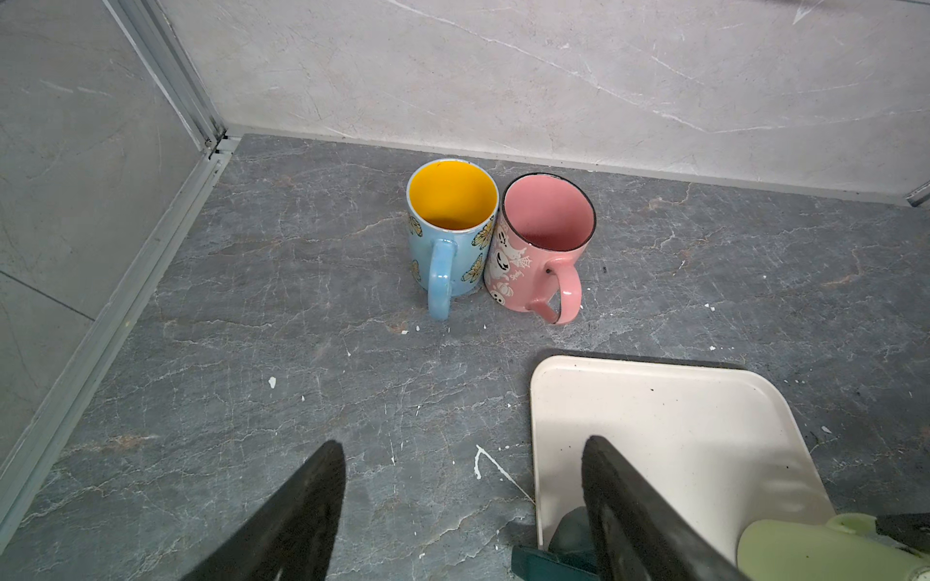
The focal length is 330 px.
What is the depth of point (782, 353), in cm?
37.8
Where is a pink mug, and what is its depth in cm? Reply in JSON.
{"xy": [544, 233], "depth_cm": 35.0}
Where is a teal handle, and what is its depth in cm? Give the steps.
Pixel: (443, 247)
Edges: (436, 319), (444, 239)
Apparent size = √((444 - 436)² + (319 - 239)²) = 80 px
True size ≈ 6.8 cm
Depth = focal length × true size / apparent size = 330 × 6.8 / 80 = 28.1 cm
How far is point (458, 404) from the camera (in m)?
0.315
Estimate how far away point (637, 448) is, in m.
0.309
